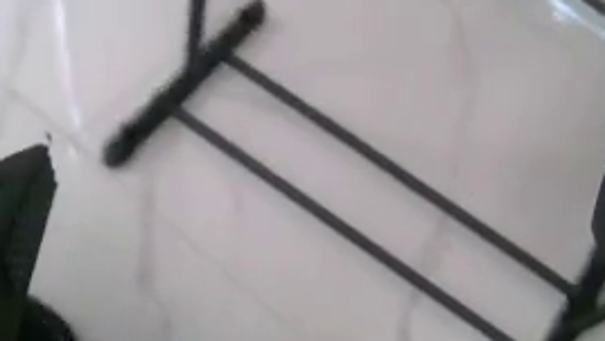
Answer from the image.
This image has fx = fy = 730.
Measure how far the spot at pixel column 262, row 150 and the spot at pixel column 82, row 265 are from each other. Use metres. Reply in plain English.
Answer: Measured in 3D, the distance from the spot at pixel column 262, row 150 to the spot at pixel column 82, row 265 is 0.339 m.
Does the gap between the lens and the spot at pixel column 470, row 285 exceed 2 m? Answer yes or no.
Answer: No
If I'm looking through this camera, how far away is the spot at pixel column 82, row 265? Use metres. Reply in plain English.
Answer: Relative to the camera, the spot at pixel column 82, row 265 sits at a depth of 1.040 m.
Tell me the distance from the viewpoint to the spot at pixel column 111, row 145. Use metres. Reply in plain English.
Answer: In this image, the depth of the spot at pixel column 111, row 145 is roughly 1.111 m.
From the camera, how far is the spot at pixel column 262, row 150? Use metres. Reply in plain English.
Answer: The distance between the camera and the spot at pixel column 262, row 150 comes out to 1.189 m.
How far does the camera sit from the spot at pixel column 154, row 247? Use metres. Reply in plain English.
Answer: The spot at pixel column 154, row 247 sits 1.076 m from the camera.
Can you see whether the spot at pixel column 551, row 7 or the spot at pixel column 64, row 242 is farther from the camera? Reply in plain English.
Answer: Seen from the camera, of the spot at pixel column 551, row 7 and the spot at pixel column 64, row 242 the further one is the spot at pixel column 551, row 7.
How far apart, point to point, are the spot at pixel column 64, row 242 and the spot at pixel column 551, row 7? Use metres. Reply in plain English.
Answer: Taking depth into account, the spot at pixel column 64, row 242 and the spot at pixel column 551, row 7 are 1.035 m apart.
